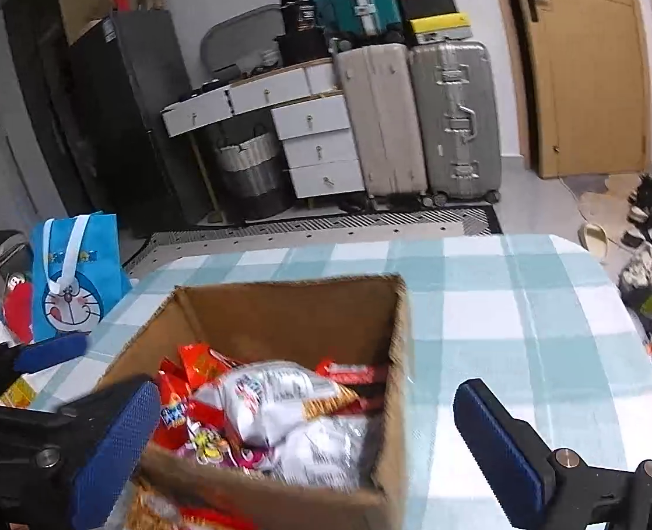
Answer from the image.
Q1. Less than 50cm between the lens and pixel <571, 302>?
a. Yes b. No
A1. a

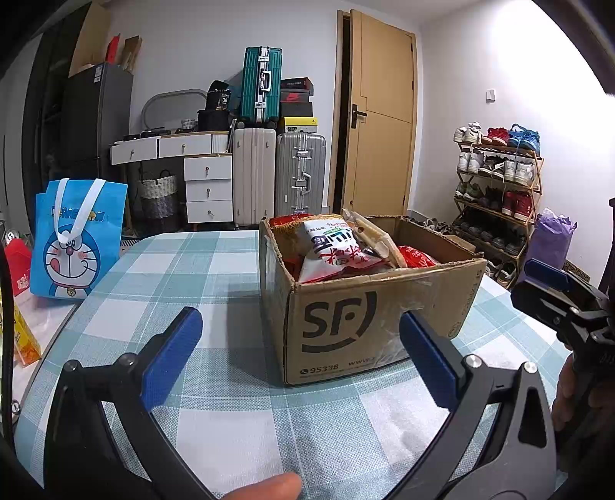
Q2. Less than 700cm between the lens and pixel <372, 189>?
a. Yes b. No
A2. a

